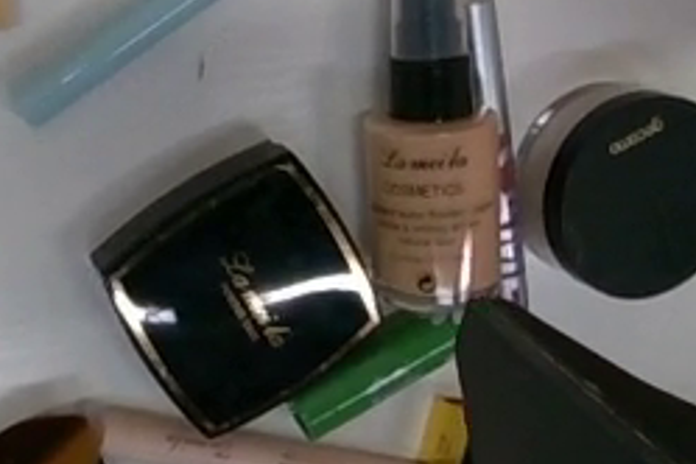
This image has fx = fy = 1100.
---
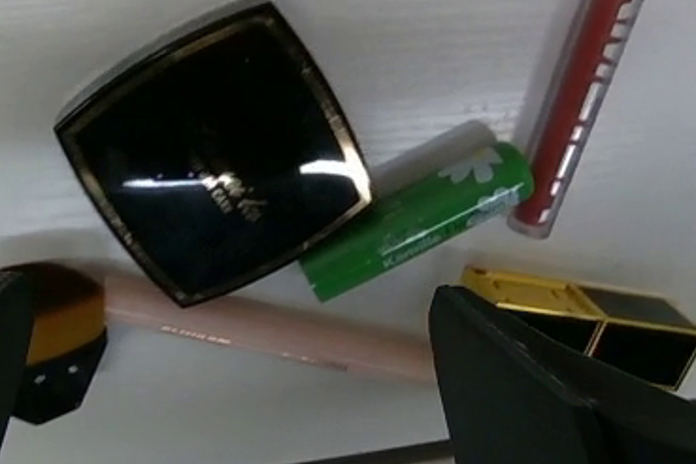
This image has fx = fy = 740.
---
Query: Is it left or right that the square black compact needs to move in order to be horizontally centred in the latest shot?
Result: Right.
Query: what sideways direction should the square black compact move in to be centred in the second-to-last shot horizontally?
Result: Right.
